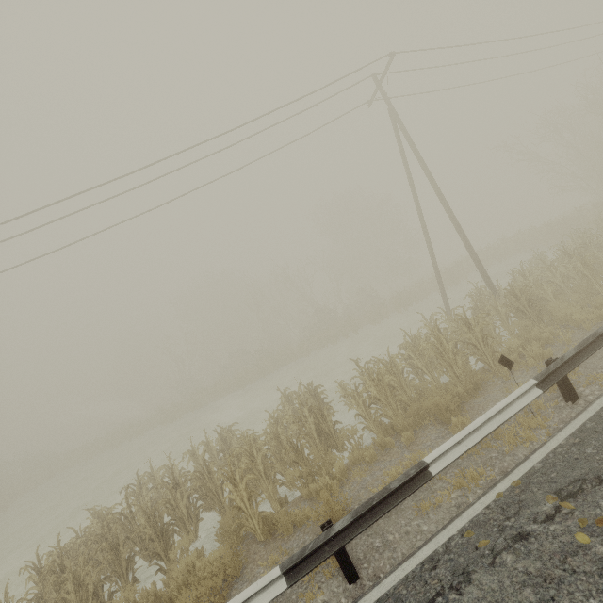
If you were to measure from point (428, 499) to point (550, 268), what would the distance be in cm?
1021

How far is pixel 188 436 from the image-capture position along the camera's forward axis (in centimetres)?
2183

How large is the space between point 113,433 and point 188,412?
11910 mm

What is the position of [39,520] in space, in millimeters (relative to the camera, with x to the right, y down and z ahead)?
(-17134, 14304, 19688)

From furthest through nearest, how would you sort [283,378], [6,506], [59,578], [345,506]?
1. [6,506]
2. [283,378]
3. [59,578]
4. [345,506]

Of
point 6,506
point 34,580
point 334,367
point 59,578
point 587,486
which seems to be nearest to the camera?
point 587,486

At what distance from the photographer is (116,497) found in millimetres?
16312

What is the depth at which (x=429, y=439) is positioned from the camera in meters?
6.71

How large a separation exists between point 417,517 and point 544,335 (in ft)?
20.8

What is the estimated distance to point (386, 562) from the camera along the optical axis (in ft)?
14.2

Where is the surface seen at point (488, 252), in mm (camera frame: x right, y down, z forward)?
(17805, -4619, 28703)

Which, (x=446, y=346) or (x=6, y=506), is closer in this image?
(x=446, y=346)

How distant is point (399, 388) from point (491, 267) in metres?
25.0

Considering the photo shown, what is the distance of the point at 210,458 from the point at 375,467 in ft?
23.5

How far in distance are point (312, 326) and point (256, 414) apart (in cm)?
1728

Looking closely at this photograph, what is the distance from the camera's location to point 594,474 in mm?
3881

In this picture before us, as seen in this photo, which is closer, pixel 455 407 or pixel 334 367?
pixel 455 407

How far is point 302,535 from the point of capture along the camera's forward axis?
18.8ft

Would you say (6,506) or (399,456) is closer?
(399,456)

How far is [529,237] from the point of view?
1000 inches

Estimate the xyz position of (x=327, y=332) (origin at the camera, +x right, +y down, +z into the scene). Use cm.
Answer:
(245, 289, 2848)
